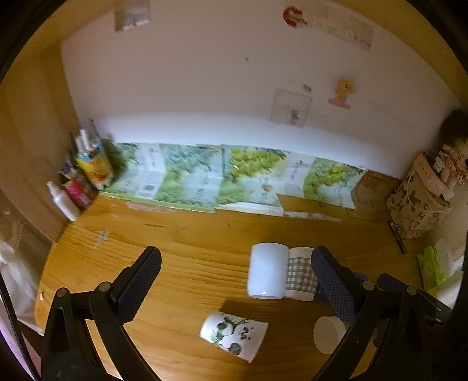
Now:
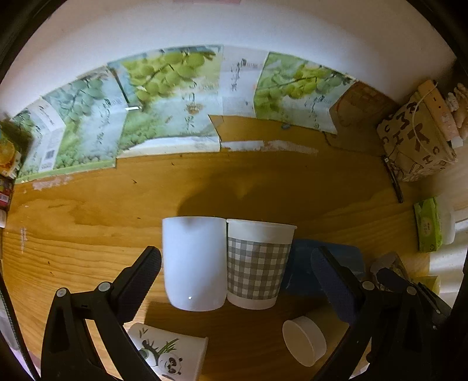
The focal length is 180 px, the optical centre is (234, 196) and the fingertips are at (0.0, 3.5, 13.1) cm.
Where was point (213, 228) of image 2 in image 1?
[281, 251]
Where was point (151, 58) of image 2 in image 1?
[249, 151]
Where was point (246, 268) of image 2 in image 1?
[298, 277]
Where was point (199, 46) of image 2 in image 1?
[278, 150]
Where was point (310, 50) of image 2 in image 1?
[339, 155]
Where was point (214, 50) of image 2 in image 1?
[286, 154]
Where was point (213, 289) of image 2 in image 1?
[278, 287]
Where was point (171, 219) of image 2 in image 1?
[257, 245]
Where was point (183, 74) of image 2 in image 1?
[264, 165]
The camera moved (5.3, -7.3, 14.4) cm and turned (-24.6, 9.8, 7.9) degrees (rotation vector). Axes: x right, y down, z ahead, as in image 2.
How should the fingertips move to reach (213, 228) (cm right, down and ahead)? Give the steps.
Same point in image 1: (281, 251)
Lens distortion: small
Corrected for the turn = (281, 251) rotated by (24.6, -9.8, -7.9) degrees = (249, 167)
Shift in y = 167 - 228 = -61 px
Pixels from centre = 167 - 196 = -29 px
Depth = (focal length * move down - pixels from centre * move ahead) / shift = (180 * (-7.3) - (-29) * 14.4) / (-61) = (-1314 - (-417.6)) / (-61) = -896.4 / (-61) = 14.7 cm
Right of the camera = (x - centre x) * depth / focal length = (213 - 234) * 14.7 / 180 = -1.7 cm
Down from the camera = (y - centre y) * depth / focal length = (228 - 196) * 14.7 / 180 = 2.6 cm
Offset = (right, down, depth) - fingertips = (-1.7, 2.6, 14.7) - (0.0, 3.5, 13.1) = (-1.7, -0.9, 1.6) cm
Between the fingers? no
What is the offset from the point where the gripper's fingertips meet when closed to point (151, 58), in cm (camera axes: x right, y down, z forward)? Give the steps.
Same point in image 1: (249, 151)
Lens distortion: too large to triangulate
Depth ~ 16.0 cm
Right of the camera ~ -10.6 cm
Down from the camera ~ -17.4 cm
Offset = (right, down, depth) - fingertips = (-10.6, -17.4, 16.0) - (0.0, 3.5, 13.1) = (-10.6, -20.9, 2.9) cm
Between the fingers? no
